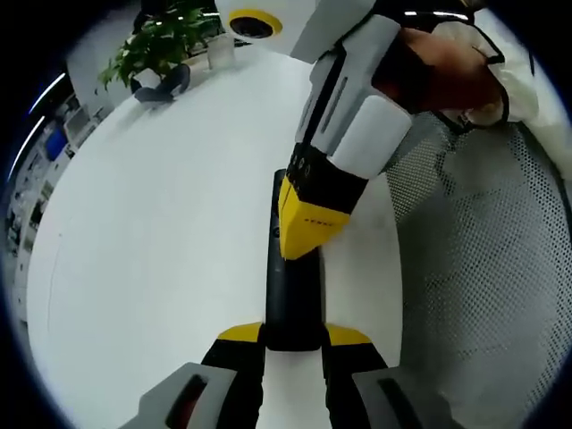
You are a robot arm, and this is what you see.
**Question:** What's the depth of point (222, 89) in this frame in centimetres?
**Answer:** It's about 31.4 centimeters away.

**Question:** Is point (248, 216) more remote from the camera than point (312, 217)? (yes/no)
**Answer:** yes

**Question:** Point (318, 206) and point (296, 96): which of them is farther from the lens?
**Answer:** The farther one is point (296, 96).

